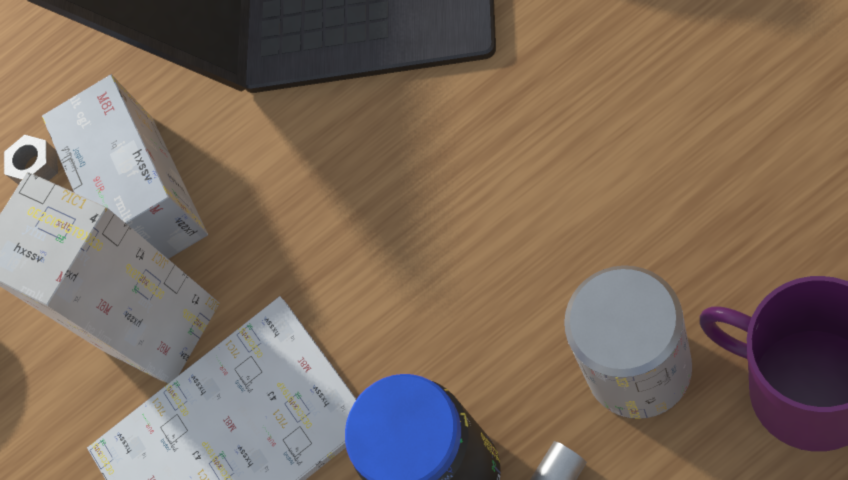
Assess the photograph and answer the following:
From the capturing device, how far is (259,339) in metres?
0.950

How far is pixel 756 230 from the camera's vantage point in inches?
35.24

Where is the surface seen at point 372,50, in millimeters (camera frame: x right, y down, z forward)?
(-42, -156, 1023)

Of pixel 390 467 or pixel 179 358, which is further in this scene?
pixel 179 358

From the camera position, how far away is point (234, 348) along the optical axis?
3.125 ft

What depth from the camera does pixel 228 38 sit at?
104.2 cm

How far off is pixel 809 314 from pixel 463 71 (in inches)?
13.53

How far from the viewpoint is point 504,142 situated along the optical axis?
97.3 cm

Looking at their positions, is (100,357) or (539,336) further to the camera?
(100,357)

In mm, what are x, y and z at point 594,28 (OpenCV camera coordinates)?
(136, -169, 992)

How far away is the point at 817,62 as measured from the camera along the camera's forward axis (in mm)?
933

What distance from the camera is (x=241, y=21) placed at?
1059 mm

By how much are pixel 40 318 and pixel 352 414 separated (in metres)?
0.363

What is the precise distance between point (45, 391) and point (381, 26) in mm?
400

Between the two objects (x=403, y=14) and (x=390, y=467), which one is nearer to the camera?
(x=390, y=467)

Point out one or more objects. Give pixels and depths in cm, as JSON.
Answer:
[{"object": "mug", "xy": [795, 360], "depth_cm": 84.9}, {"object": "nut", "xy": [27, 152], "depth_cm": 107.5}]

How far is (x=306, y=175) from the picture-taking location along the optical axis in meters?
1.007

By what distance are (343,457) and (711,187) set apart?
33.4 centimetres
